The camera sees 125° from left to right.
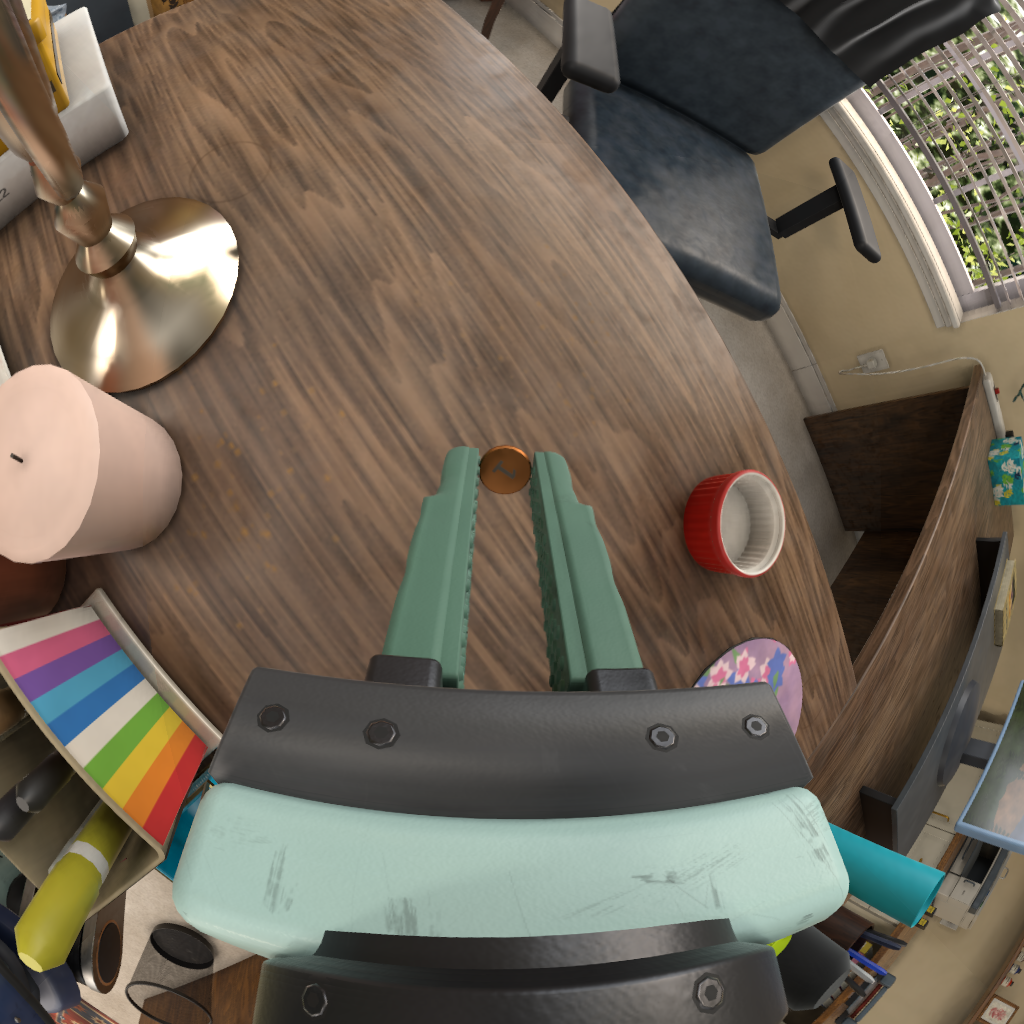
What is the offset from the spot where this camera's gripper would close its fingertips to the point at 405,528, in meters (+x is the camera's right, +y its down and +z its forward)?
(-0.068, 0.026, 0.137)

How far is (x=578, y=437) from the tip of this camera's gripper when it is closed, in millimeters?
194

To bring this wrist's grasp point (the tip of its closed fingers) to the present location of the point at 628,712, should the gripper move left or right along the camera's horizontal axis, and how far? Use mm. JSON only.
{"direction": "right", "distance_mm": 19}

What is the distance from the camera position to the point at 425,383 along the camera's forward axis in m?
0.311

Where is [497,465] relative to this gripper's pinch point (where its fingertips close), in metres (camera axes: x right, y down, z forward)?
(-0.003, -0.002, -0.004)

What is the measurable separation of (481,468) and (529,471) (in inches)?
0.67

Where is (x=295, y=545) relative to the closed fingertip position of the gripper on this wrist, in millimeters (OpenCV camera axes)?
(-136, 36, 112)

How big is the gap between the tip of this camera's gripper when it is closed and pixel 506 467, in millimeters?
3

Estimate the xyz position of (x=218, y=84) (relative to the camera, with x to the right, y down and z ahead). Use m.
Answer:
(-0.269, -0.392, 0.241)

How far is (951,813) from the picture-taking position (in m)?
1.070

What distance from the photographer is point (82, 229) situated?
0.138 metres

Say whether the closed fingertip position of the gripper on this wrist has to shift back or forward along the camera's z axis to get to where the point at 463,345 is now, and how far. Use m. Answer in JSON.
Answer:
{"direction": "forward", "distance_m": 0.153}

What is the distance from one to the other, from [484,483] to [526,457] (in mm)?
18

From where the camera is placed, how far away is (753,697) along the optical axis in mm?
62

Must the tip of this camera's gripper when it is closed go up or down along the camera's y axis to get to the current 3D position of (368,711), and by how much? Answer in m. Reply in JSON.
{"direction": "down", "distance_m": 0.041}

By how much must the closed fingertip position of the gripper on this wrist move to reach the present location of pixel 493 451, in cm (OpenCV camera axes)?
(-0.4, -0.6, -0.6)

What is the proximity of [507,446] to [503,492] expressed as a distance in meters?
0.018

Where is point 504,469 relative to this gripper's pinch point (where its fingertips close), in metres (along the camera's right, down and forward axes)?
(0.000, 0.000, -0.003)

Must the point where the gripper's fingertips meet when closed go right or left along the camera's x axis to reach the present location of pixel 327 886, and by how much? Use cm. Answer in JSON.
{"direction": "left", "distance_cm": 1.6}

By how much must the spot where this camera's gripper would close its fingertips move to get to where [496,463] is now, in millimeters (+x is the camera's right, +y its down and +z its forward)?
(-3, -2, -4)
